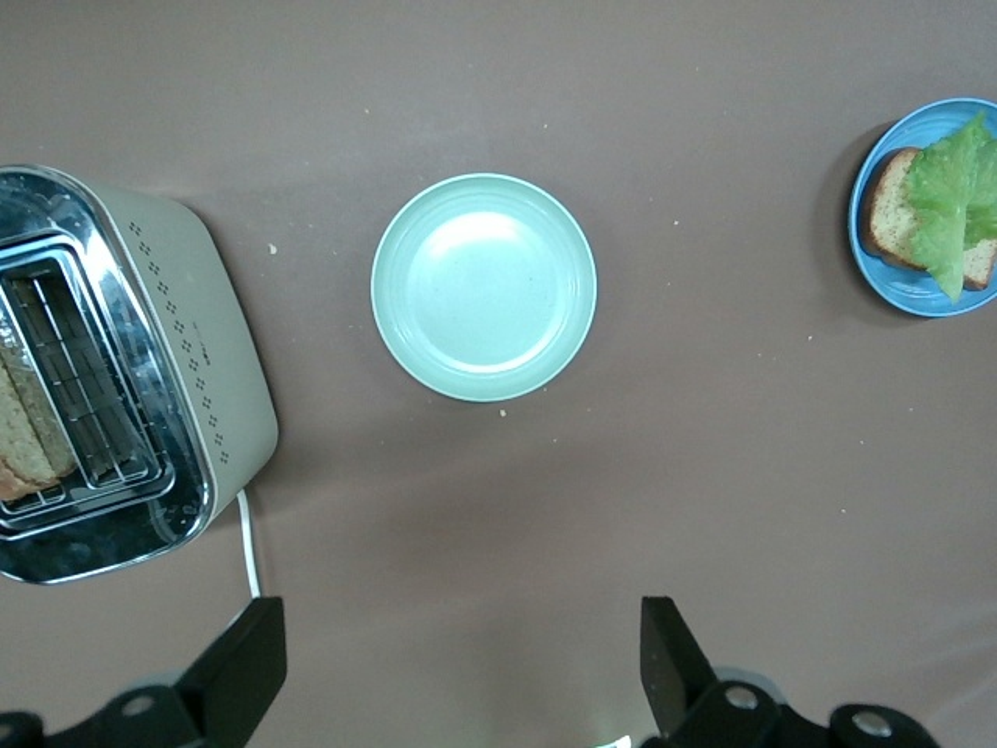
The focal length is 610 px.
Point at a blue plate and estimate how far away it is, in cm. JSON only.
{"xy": [483, 279], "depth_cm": 54.4}
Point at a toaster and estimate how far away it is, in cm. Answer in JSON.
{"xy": [126, 334], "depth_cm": 35.6}
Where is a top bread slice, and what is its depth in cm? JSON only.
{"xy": [888, 214], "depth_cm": 55.6}
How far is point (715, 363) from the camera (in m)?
0.588
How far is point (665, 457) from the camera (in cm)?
60.0
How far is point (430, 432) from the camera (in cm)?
57.1
